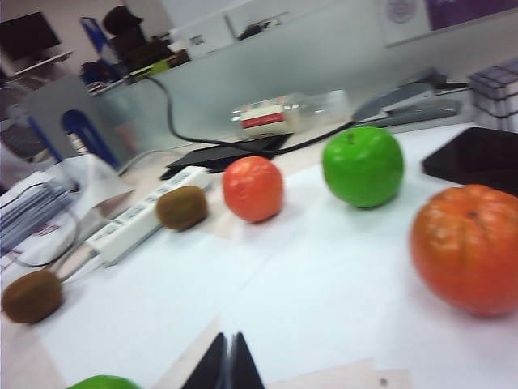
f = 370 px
left/right distance from the fingertips to the white power strip
A: right: 18.7 cm
B: left: 18.7 cm
B
Does the TCP fall short of the white power strip after 10 cm along its heading?
A: Yes
B: No
A
